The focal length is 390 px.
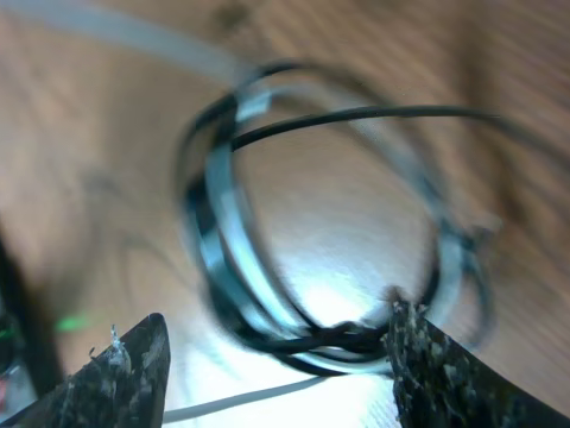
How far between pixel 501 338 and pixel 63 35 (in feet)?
1.782

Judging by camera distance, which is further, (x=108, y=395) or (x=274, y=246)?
(x=274, y=246)

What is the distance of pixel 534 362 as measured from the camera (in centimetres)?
20.1

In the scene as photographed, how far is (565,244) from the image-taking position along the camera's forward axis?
19.9 cm

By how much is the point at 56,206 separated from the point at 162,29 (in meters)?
0.230

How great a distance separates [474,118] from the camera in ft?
0.742

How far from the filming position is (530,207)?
0.209 m

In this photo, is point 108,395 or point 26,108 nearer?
point 108,395

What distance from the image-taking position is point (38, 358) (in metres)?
0.393

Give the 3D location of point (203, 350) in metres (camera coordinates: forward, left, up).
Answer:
(0.304, 0.065, -0.108)

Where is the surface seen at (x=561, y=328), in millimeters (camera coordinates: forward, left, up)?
(197, -138, -57)

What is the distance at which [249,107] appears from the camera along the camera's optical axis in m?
0.307

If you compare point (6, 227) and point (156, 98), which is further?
point (6, 227)

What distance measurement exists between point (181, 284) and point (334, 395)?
152 mm

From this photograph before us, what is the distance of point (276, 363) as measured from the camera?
10.70 inches

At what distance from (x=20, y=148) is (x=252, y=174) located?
1.213 feet

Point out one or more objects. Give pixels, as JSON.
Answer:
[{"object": "black cable", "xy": [368, 115]}]

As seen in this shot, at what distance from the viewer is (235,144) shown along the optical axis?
0.310 meters
